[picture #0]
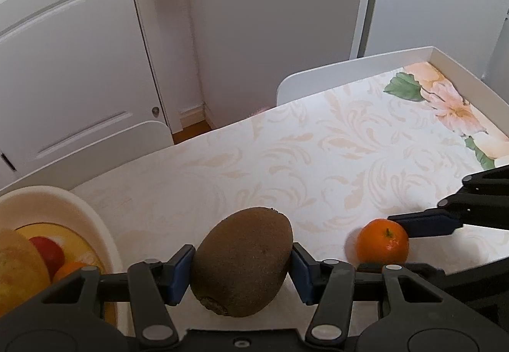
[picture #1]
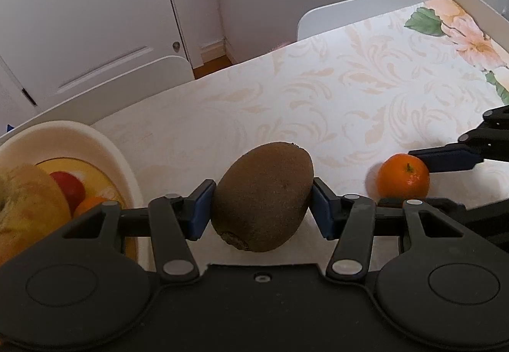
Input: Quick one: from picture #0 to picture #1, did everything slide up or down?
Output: Up
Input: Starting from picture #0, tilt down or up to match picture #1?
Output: Down
